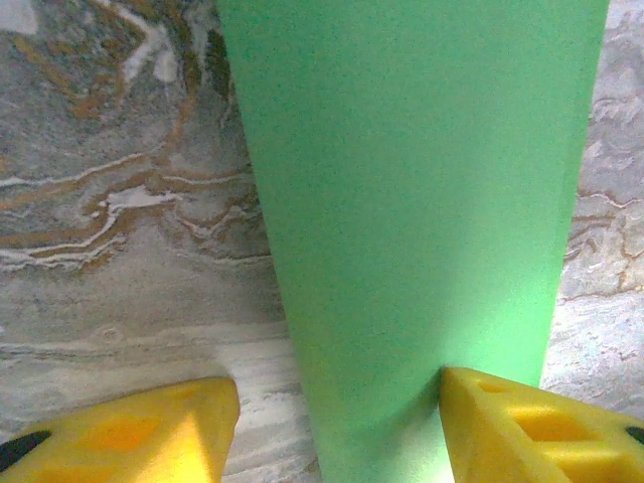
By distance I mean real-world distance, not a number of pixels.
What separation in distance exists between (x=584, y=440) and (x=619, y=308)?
116 mm

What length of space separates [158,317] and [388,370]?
0.180 feet

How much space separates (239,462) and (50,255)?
70 millimetres

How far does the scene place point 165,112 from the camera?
0.207 ft

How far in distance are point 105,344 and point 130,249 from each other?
0.020 meters

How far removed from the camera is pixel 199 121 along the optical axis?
6.6cm

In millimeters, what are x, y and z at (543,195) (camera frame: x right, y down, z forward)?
(58, -12, 104)

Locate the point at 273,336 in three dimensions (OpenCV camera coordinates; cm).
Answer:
(-1.2, 2.1, 9.0)

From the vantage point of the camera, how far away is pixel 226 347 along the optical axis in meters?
0.086

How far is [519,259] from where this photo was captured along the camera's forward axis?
0.107 meters

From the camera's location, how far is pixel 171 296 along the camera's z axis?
2.99 inches

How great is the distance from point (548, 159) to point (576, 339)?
3.34 inches

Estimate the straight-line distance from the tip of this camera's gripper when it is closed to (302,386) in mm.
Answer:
10

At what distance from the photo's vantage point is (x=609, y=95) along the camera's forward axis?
10.3cm

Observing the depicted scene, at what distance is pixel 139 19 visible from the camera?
5.7 centimetres

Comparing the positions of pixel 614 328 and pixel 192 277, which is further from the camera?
pixel 614 328

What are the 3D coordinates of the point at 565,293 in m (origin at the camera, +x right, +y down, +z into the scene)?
(0.080, 0.017, 0.132)

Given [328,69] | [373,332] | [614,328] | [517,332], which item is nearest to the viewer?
[328,69]

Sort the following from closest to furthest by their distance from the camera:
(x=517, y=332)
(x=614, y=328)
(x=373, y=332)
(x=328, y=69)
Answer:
(x=328, y=69), (x=373, y=332), (x=517, y=332), (x=614, y=328)

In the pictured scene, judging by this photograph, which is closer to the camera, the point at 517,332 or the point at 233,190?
the point at 233,190

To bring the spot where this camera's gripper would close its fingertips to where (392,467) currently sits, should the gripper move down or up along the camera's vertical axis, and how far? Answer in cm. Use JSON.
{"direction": "down", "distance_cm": 3.1}

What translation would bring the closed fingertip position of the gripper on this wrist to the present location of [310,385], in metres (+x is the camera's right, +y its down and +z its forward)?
(-0.005, 0.001, 0.005)

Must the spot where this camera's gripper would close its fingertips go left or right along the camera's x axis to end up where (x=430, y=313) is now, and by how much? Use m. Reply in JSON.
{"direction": "right", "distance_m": 0.023}

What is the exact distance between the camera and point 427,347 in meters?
0.098

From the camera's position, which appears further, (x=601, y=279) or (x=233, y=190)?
(x=601, y=279)

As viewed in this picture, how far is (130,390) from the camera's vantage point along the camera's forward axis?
0.263ft

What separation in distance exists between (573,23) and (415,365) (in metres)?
0.087
